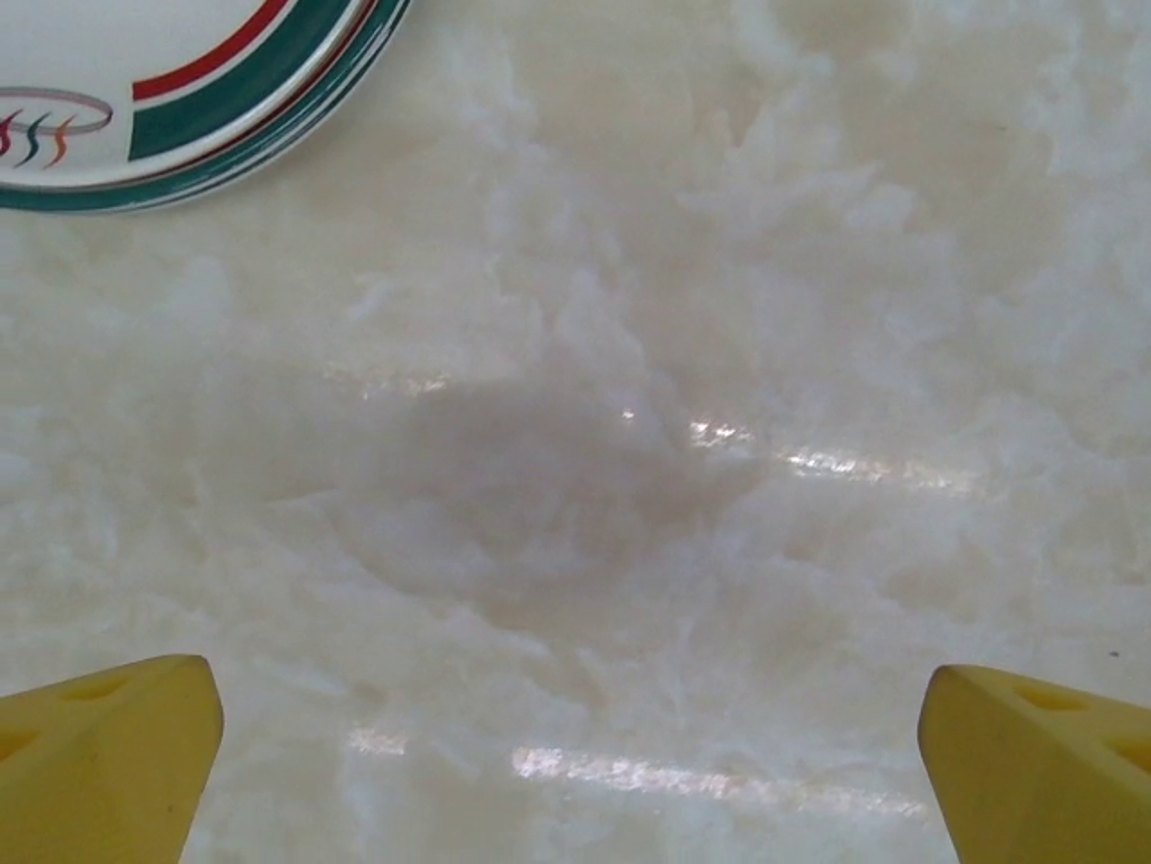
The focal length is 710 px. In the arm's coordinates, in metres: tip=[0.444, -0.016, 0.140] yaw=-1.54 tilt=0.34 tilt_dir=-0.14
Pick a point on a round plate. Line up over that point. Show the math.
Round plate: at (281, 130)
Going straight down, the gripper lands at: (544, 502)
Offset right in the image ~ -0.066 m
Offset up in the image ~ 0.100 m
Image right, in the arm's axes = (cos(yaw), sin(yaw)) = (cos(-1.54), sin(-1.54)) = (0.031, -1.000)
Image up, in the arm's axes = (-sin(yaw), cos(yaw)) = (1.000, 0.031)
Move = offset right * image right + offset up * image up = -0.066 * (0.031, -1.000) + 0.100 * (1.000, 0.031) = (0.098, 0.069) m
Goal = tip + move = (0.444, -0.016) + (0.098, 0.069) = (0.542, 0.053) m
Length of the move = sqrt(0.098**2 + 0.069**2) = 0.120 m
Lined up before the move (within 0.02 m)? 0.120 >= 0.02, so no
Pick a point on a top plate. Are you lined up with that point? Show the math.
Top plate: at (121, 90)
Going straight down, the gripper lands at: (544, 502)
Offset right in the image ~ -0.113 m
Offset up in the image ~ 0.115 m
Image right, in the arm's axes = (cos(yaw), sin(yaw)) = (cos(-1.54), sin(-1.54)) = (0.031, -1.000)
Image up, in the arm's axes = (-sin(yaw), cos(yaw)) = (1.000, 0.031)
Move = offset right * image right + offset up * image up = -0.113 * (0.031, -1.000) + 0.115 * (1.000, 0.031) = (0.111, 0.117) m
Goal = tip + move = (0.444, -0.016) + (0.111, 0.117) = (0.555, 0.101) m
Length of the move = sqrt(0.111**2 + 0.117**2) = 0.161 m
Lined up (within 0.02 m)? 0.161 >= 0.02, so no
